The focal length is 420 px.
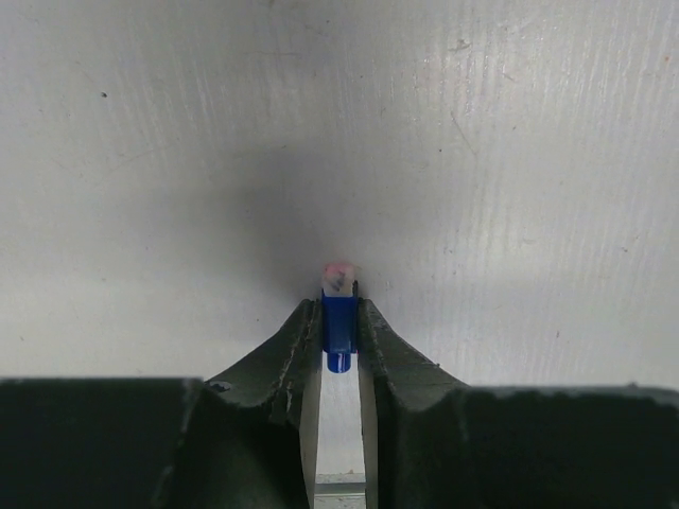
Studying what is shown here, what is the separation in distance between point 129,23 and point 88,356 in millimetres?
123

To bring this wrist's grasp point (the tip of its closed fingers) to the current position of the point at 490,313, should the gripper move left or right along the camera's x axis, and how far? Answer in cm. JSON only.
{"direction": "right", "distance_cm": 5.5}

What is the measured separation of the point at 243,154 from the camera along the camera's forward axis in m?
0.130

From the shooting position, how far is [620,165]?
5.02 inches

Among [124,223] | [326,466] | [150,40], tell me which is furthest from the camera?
[326,466]

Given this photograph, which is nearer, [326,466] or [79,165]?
[79,165]

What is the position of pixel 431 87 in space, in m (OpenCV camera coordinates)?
(0.026, -0.050, 0.120)

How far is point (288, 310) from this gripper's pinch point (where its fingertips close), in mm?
19

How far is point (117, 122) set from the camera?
12.7 centimetres

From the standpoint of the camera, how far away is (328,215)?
0.451ft

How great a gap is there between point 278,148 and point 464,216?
0.063 metres

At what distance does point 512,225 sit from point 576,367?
6.7cm

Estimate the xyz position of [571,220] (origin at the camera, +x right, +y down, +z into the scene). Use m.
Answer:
(0.076, -0.013, 0.135)

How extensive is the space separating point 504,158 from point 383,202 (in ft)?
0.129

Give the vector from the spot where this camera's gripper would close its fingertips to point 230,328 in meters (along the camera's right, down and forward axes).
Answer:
(-0.041, 0.008, 0.007)

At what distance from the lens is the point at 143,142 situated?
0.424 feet

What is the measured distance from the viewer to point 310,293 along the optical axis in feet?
0.491

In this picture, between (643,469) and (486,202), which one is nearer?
(643,469)

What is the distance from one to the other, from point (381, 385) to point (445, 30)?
3.81 inches

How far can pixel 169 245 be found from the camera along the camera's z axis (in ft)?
0.471

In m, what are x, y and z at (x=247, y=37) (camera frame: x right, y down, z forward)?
(-0.026, -0.062, 0.116)

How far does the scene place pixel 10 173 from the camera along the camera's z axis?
0.135 m

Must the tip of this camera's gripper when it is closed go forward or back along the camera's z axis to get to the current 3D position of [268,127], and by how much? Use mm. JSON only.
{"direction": "back", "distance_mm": 23}

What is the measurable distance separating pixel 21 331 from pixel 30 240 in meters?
0.042

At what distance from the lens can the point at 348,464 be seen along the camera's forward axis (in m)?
0.186

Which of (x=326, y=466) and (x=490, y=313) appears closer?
(x=490, y=313)

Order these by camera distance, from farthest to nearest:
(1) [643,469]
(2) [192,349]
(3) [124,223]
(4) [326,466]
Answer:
(4) [326,466]
(2) [192,349]
(3) [124,223]
(1) [643,469]
